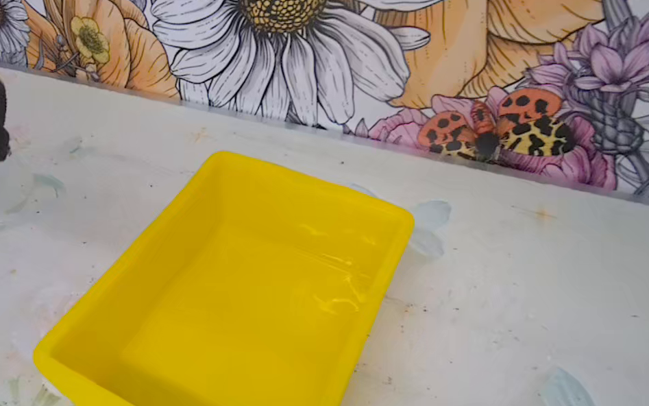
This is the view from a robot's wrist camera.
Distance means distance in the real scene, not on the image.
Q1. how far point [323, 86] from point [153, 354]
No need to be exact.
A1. 39 cm

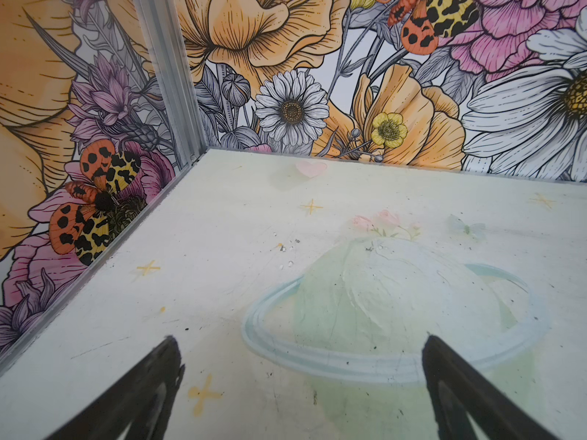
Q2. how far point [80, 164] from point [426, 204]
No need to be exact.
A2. 44 cm

